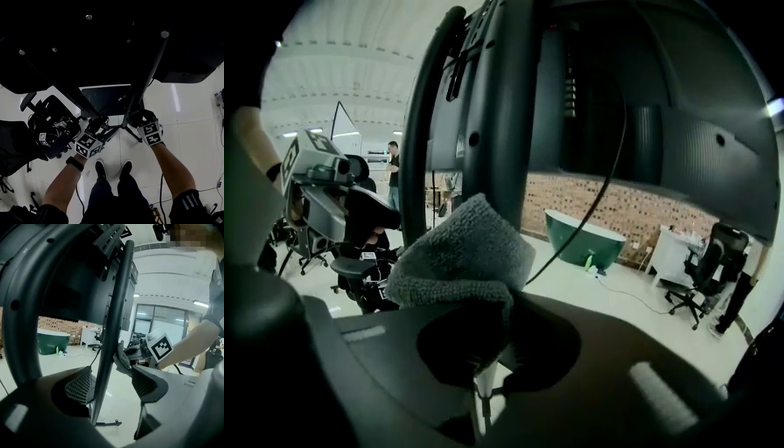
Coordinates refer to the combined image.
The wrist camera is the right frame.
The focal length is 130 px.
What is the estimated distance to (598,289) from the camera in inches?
49.67

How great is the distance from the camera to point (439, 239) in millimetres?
96

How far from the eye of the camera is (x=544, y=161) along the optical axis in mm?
144

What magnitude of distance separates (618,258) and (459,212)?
267.6 cm

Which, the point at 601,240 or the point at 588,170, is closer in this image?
the point at 588,170

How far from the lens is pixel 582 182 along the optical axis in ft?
6.508

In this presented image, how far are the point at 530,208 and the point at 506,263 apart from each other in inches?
102.50

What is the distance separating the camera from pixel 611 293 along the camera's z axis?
117.2 cm

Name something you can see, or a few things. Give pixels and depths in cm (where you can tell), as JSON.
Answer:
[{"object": "grey cloth", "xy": [460, 249], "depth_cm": 10.0}, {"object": "green tub", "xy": [583, 232]}]

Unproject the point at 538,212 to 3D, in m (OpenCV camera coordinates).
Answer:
(0.661, -0.243, 2.560)

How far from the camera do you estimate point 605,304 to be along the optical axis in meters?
1.039

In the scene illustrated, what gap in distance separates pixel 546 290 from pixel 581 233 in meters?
0.875

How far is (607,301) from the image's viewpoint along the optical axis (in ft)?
3.503

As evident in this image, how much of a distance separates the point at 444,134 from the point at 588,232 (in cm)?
180.6

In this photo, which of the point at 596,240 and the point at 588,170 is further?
the point at 596,240

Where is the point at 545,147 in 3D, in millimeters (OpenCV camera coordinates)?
(48, -91, 140)

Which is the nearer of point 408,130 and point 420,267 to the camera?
point 420,267

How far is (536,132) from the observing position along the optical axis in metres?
0.141
